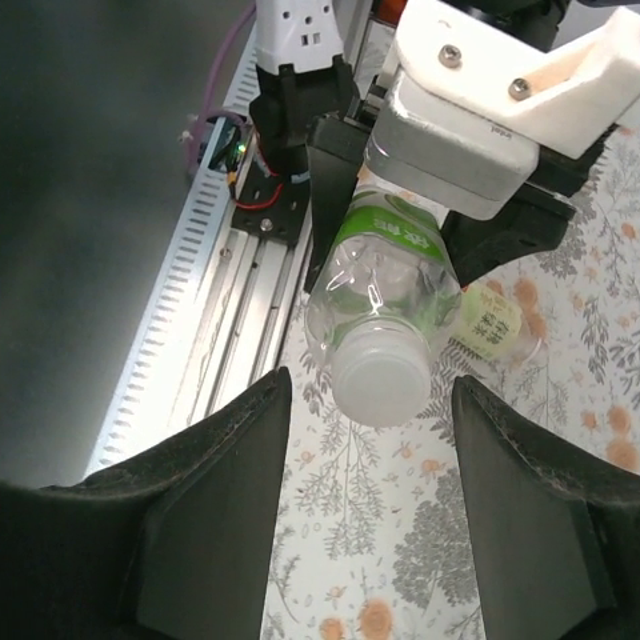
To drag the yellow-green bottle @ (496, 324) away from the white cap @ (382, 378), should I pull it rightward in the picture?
yes

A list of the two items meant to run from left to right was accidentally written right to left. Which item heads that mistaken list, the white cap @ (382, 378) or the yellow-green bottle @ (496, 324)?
the yellow-green bottle

